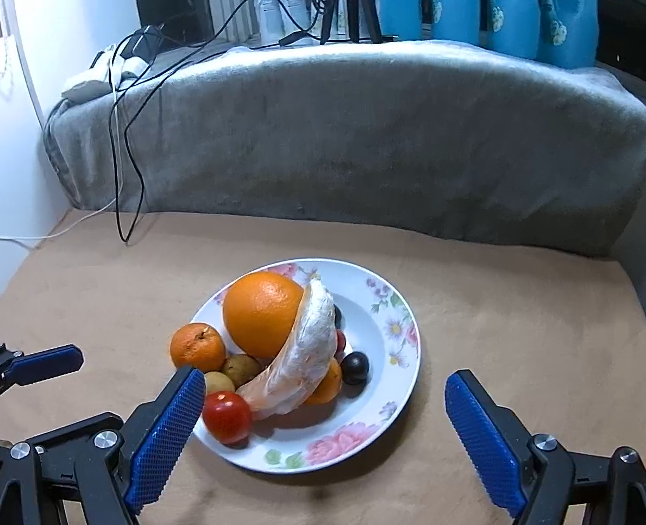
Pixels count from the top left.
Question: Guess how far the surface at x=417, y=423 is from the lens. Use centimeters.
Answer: 19.7 cm

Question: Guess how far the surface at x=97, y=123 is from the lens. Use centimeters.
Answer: 36.3 cm

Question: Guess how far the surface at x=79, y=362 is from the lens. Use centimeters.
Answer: 17.3 cm

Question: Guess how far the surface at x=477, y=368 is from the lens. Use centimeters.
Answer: 22.2 cm

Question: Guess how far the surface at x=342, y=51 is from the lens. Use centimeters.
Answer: 25.9 cm

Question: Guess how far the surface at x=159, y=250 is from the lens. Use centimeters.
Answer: 37.7 cm

